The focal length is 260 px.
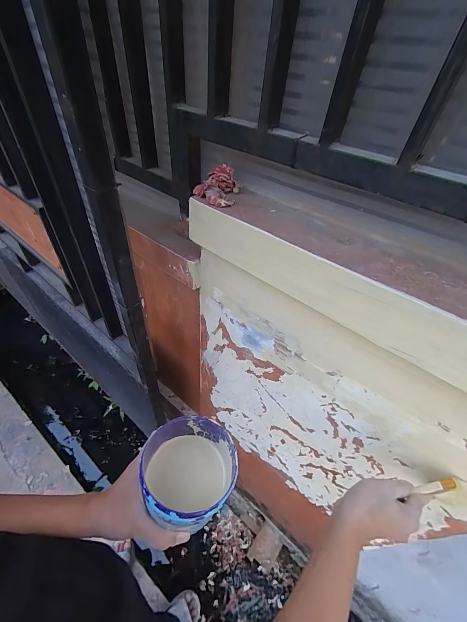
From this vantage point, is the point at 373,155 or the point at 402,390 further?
the point at 402,390

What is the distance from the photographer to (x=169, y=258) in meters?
0.577

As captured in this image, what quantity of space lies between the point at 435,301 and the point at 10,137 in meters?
0.721

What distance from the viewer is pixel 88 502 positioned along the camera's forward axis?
35.2cm

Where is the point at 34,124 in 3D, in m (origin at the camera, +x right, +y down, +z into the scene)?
(-0.309, -0.289, 0.410)

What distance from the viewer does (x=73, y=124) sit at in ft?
1.088

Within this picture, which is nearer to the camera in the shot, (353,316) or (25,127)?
(353,316)

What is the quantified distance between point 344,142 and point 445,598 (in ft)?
3.241

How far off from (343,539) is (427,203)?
1.412 ft

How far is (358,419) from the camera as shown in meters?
0.496

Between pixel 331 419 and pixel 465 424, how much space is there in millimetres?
228

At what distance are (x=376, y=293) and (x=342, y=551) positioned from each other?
0.325 metres

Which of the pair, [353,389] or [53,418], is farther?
[53,418]

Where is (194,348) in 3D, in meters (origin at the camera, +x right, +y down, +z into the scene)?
(-0.124, 0.119, 0.842)

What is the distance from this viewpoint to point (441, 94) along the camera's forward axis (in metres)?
0.261

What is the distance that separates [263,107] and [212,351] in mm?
538

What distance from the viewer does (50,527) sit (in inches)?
13.01

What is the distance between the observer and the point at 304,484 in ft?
2.578

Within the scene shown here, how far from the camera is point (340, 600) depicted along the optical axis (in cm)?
29.7

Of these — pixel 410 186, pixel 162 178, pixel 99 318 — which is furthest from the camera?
pixel 99 318

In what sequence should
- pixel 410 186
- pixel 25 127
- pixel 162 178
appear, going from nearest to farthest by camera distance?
pixel 410 186
pixel 25 127
pixel 162 178

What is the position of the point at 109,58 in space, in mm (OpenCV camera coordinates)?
(-216, -439, 460)

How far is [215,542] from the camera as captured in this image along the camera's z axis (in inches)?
53.27
